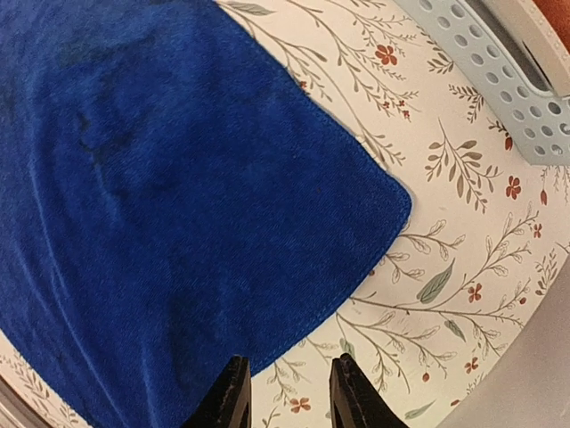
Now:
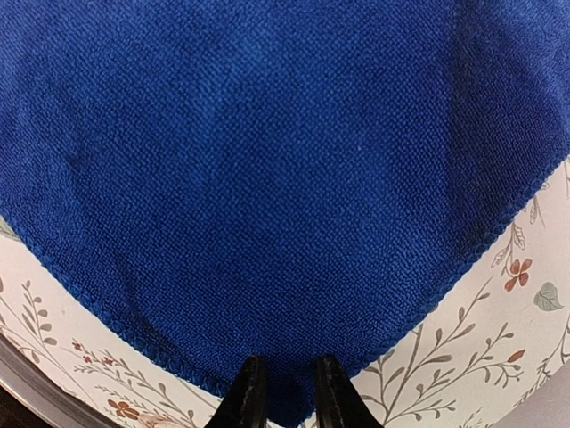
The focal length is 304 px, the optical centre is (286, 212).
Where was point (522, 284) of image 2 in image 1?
[306, 409]
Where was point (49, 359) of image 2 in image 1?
out of view
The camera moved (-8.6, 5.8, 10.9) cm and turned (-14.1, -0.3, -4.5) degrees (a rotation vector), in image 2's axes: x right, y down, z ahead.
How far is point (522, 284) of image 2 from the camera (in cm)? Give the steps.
In image 1: (306, 409)
Lens distortion: too large to triangulate
Depth ≈ 9.1 cm
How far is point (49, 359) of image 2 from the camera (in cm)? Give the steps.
In image 1: out of view, so can't triangulate
Depth ≈ 9.2 cm
